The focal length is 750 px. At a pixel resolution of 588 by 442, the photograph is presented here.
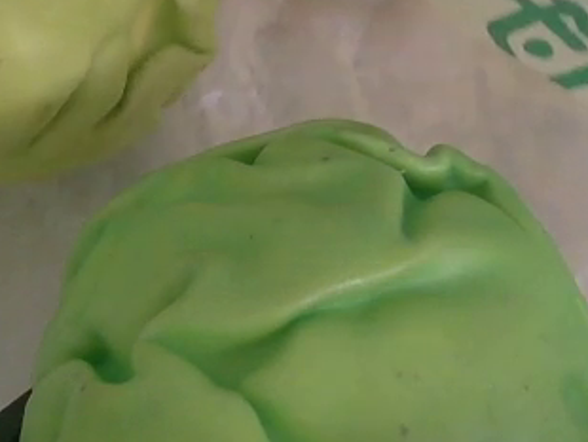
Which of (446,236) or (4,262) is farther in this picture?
(4,262)

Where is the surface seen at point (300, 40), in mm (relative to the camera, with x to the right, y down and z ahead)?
(2, -44, 181)

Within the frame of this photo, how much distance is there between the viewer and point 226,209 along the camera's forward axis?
0.276 feet

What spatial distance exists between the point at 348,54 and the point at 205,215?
11.1cm

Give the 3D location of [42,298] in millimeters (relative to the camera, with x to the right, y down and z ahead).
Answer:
(-48, 15, 146)

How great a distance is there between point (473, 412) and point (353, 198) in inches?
1.05

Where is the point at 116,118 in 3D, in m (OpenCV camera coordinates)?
(-0.033, -0.019, 0.139)

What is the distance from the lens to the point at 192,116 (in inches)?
6.53

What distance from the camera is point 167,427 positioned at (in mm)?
69

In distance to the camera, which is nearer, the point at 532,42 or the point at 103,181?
the point at 532,42

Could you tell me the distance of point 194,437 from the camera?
0.224ft

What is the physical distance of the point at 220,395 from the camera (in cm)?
7.0

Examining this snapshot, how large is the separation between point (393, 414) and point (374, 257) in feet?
0.053

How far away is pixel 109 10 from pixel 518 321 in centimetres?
8.8

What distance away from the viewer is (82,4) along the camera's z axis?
127 mm

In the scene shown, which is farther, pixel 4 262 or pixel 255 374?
pixel 4 262

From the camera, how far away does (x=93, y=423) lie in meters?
0.072

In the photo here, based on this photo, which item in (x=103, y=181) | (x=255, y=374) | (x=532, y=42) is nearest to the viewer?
(x=255, y=374)

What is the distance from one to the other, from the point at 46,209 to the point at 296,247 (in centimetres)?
8.7

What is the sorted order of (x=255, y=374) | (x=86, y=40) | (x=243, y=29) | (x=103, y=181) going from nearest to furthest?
1. (x=255, y=374)
2. (x=86, y=40)
3. (x=103, y=181)
4. (x=243, y=29)

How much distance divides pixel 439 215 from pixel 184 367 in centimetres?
3.4

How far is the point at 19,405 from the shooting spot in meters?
0.086

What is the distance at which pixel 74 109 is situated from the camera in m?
0.133
